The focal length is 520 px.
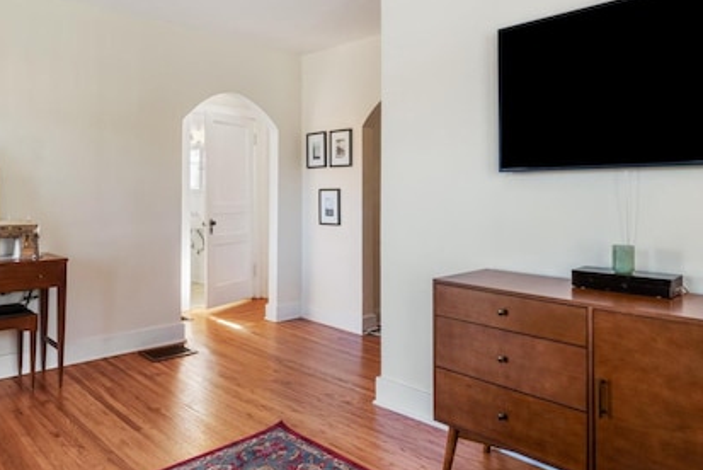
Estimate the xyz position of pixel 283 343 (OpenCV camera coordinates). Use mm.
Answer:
(-550, 877, 4436)

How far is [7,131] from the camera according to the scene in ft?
11.8

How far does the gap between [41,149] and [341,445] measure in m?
2.89

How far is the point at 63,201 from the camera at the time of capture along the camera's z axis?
386 cm

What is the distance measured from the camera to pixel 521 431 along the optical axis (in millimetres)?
2052

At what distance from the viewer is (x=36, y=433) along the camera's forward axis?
2.86 m

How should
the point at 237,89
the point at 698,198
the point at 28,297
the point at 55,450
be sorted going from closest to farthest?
the point at 698,198, the point at 55,450, the point at 28,297, the point at 237,89

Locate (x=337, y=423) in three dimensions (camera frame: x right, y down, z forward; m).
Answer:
(-0.06, 1.00, 2.92)

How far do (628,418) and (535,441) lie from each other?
39 centimetres

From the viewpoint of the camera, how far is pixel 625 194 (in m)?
2.09

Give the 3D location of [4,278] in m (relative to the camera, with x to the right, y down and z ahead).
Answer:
(-2.08, 0.25, 3.28)

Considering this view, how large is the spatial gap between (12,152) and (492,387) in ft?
11.3

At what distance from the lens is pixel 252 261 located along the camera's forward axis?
6.15 metres

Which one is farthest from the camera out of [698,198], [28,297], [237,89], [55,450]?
[237,89]

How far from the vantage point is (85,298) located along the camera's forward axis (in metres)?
4.01

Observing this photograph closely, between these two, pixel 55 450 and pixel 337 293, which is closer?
pixel 55 450

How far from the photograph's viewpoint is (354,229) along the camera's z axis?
4788 mm

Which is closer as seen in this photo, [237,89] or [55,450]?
[55,450]

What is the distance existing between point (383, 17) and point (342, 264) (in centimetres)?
249

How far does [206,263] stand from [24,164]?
224cm

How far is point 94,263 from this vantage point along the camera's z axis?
13.3 ft

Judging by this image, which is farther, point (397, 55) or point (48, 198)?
point (48, 198)

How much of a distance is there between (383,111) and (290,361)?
199cm
